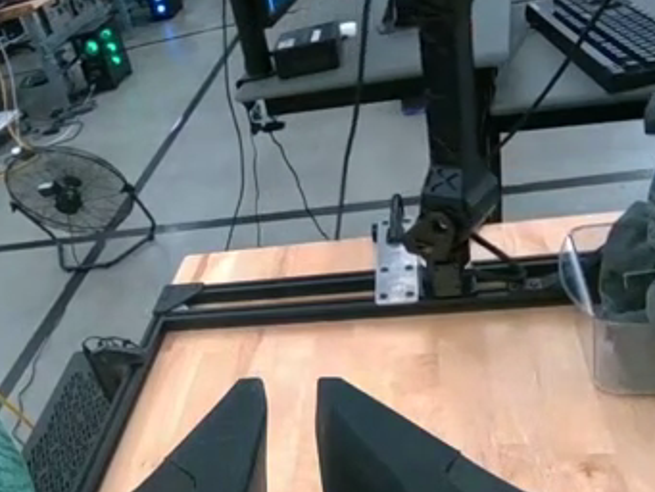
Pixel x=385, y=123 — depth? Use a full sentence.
Pixel x=385, y=123 is at a depth of 346.8cm.
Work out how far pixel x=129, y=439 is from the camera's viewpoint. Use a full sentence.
From the viewpoint of this photo, pixel x=129, y=439 is 66.1cm away.
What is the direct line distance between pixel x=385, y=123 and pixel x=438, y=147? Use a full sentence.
The vector from pixel x=385, y=123 to pixel x=438, y=147 has a length of 284.5cm.
